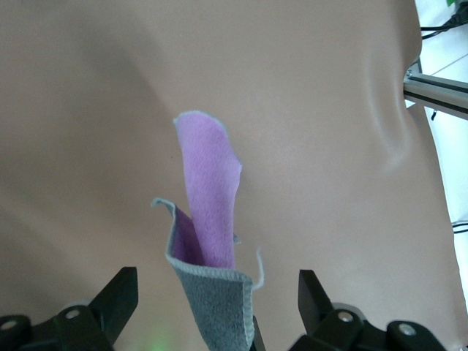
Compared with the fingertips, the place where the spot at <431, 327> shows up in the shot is lower.
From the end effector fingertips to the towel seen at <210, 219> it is 49 millimeters.
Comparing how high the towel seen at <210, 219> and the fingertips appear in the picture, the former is higher.
